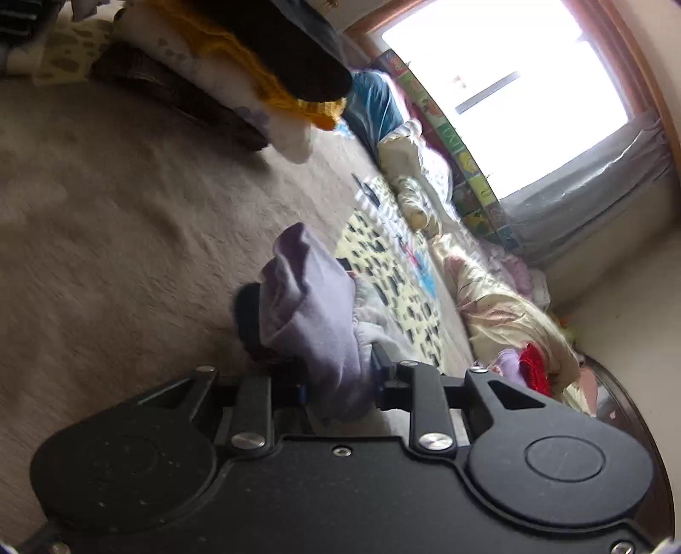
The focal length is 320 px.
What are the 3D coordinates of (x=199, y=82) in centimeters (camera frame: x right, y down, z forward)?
(-14.1, -19.1, 25.0)

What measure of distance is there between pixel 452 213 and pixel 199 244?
1337 mm

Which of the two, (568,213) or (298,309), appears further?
(568,213)

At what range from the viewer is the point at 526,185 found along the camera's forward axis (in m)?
1.590

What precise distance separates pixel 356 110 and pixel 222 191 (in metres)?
1.082

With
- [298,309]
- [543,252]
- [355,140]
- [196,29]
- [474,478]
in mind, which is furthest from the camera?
[543,252]

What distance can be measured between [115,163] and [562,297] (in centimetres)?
237.5

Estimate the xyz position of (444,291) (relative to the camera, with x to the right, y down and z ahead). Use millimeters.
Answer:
(319, 51, 951)

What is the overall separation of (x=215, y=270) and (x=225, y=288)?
1.5cm

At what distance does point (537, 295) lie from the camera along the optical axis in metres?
1.555

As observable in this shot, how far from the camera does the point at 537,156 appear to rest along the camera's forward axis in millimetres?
1555

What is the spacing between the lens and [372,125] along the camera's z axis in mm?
1179

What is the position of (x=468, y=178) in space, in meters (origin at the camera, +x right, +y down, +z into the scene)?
(0.712, -0.541, 1.629)

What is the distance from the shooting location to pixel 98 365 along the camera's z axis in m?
0.113

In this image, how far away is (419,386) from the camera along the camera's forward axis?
88 millimetres

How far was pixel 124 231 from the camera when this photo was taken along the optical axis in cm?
16.2

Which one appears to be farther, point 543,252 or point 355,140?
point 543,252

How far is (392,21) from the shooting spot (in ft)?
4.524

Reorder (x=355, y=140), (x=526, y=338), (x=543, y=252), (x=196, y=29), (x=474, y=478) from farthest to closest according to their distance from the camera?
1. (x=543, y=252)
2. (x=355, y=140)
3. (x=526, y=338)
4. (x=196, y=29)
5. (x=474, y=478)

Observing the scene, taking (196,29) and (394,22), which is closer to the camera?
(196,29)

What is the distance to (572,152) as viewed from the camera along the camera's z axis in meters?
1.472

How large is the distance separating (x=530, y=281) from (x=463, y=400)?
179.0 cm

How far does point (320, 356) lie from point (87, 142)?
21.5 centimetres
